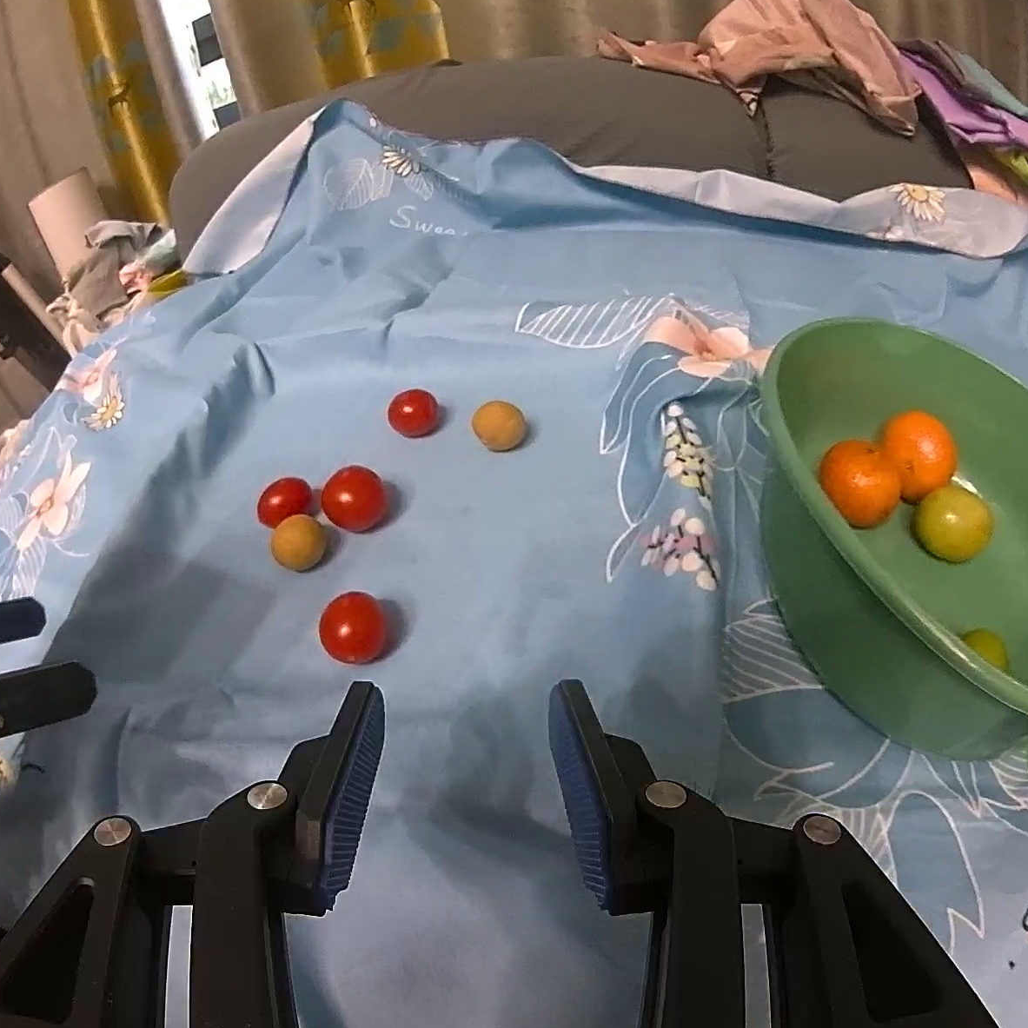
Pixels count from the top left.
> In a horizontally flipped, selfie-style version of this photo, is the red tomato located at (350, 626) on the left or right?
right
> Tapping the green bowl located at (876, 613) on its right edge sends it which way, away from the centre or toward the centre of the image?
toward the centre
